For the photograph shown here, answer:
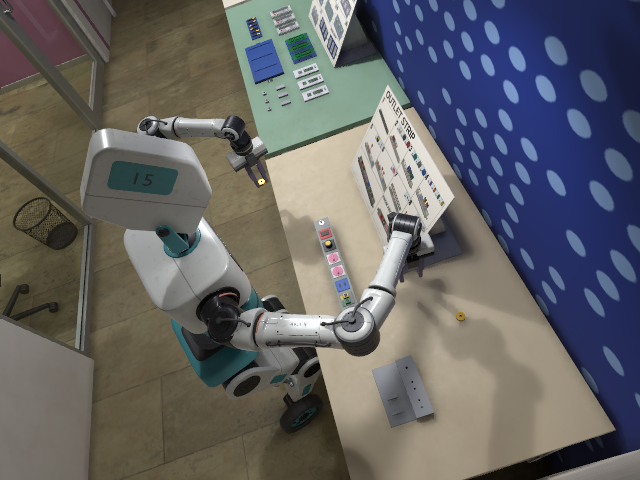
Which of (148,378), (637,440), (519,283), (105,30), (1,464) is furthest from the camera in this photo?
(105,30)

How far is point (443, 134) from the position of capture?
60.11 inches

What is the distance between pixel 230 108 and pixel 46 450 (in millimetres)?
2476

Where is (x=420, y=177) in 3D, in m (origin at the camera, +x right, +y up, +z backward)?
(0.289, 0.179, -1.215)

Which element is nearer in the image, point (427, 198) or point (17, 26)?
point (427, 198)

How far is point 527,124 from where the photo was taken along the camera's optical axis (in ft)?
3.120

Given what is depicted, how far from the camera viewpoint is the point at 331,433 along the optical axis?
189.6cm

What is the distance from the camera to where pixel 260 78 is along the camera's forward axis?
2.046m

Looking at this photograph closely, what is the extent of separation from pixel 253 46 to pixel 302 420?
185.5 centimetres

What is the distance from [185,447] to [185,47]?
3.429m

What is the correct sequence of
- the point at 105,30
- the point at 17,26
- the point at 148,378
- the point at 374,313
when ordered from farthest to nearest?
1. the point at 105,30
2. the point at 17,26
3. the point at 148,378
4. the point at 374,313

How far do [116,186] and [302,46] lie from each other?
1.567 metres

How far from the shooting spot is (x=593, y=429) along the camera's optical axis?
40.31 inches

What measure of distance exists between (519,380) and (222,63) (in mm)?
3450

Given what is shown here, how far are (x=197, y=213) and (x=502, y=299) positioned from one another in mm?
890

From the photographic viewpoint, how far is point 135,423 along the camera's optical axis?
6.952 feet

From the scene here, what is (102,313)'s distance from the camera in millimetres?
2523

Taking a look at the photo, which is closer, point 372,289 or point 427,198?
point 372,289

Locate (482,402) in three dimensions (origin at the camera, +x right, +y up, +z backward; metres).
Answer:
(0.425, -0.425, -1.107)

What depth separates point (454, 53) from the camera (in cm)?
119.9

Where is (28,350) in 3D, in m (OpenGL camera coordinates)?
(-1.337, -0.507, -1.940)

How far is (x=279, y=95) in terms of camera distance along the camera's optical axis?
195.2 centimetres

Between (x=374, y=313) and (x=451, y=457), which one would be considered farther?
(x=451, y=457)
